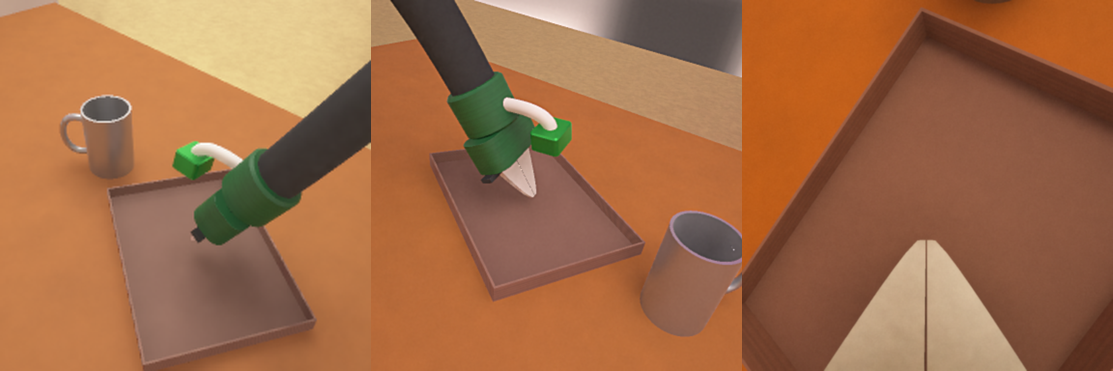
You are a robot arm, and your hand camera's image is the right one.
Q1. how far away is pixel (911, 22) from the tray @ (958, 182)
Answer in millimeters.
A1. 108 mm

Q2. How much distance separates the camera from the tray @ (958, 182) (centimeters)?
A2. 10.4 cm

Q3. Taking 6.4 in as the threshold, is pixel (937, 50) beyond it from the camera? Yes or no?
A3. No

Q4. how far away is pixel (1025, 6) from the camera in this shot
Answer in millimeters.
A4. 111 mm

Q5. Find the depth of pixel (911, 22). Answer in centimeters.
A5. 10.4 cm

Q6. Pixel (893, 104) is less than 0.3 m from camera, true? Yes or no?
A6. Yes

